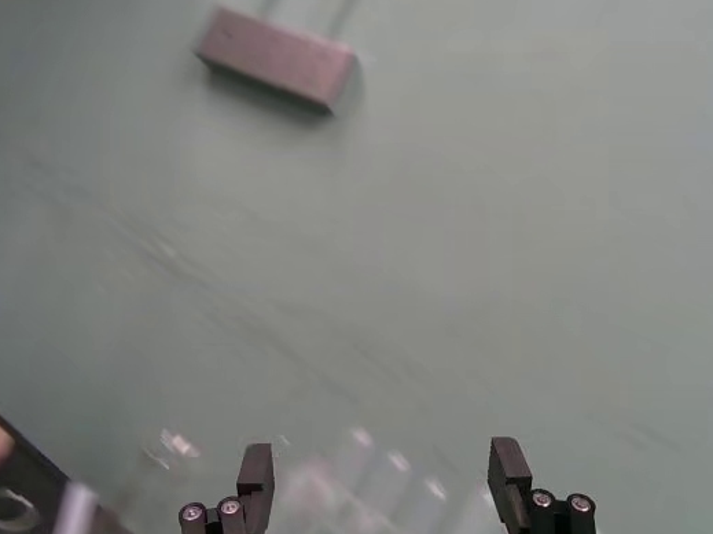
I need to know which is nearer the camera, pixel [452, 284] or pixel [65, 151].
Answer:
Pixel [452, 284]
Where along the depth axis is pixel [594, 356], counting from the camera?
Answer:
Around 0.635 m
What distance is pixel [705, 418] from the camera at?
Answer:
Around 0.588 m
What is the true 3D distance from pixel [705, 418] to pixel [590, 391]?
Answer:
Around 0.118 m
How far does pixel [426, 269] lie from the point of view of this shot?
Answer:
Around 0.717 m
